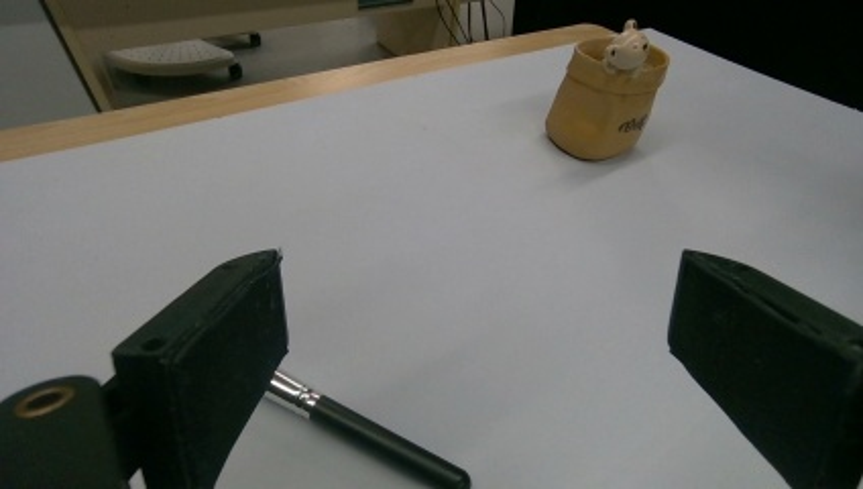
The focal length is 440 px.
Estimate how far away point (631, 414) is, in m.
0.211
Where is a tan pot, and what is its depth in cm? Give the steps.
Location: (607, 100)
Edges: (566, 73), (651, 107)
Apparent size = sqrt((651 - 566)^2 + (107 - 73)^2) = 92 px
True size: about 7.2 cm
Distance = focal length * true size / apparent size = 440 * 7.2 / 92 = 34.4 cm
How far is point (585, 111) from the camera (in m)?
0.346
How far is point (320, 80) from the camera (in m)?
0.490
